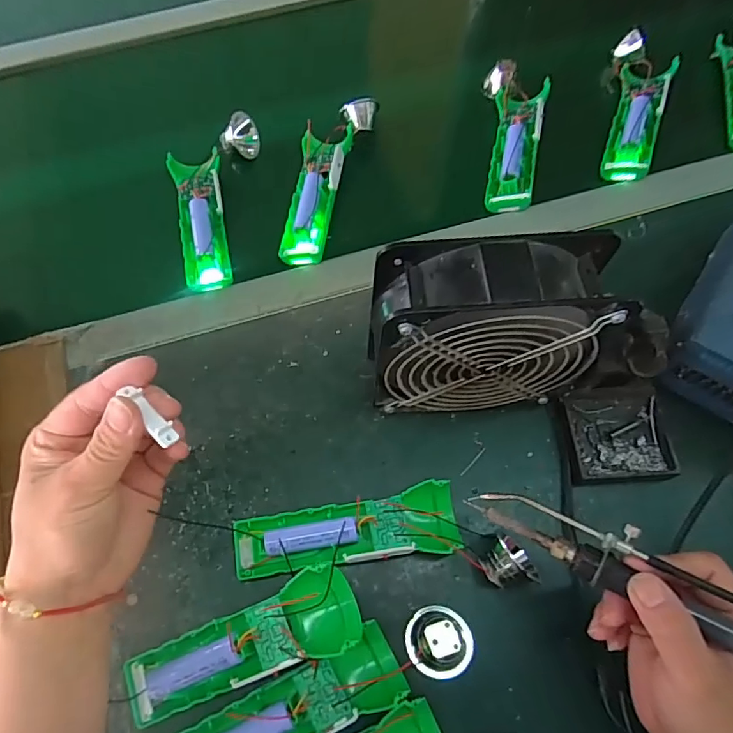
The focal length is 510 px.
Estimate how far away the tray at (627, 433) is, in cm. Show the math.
Endpoints: (572, 467), (673, 452)
Real span: about 8.3 cm
Span in pixels = sqrt((673 - 572)^2 + (467 - 452)^2) = 102 px
Distance = focal length * real span / span in pixels = 510 * 8.3 / 102 = 41.5 cm
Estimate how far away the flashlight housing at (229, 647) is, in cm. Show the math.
Endpoints: (126, 684), (356, 598)
Real span: about 15.6 cm
Span in pixels = sqrt((356 - 126)^2 + (684 - 598)^2) = 246 px
Distance = focal length * real span / span in pixels = 510 * 15.6 / 246 = 32.3 cm
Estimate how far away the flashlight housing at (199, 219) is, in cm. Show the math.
Endpoints: (193, 165), (210, 290)
Real span: about 12.3 cm
Span in pixels = sqrt((210 - 193)^2 + (290 - 165)^2) = 126 px
Distance = focal length * real span / span in pixels = 510 * 12.3 / 126 = 49.8 cm
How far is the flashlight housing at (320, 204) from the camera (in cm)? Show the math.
Endpoints: (347, 124), (318, 263)
Real span: about 13.7 cm
Span in pixels = sqrt((347 - 318)^2 + (263 - 124)^2) = 142 px
Distance = focal length * real span / span in pixels = 510 * 13.7 / 142 = 49.2 cm
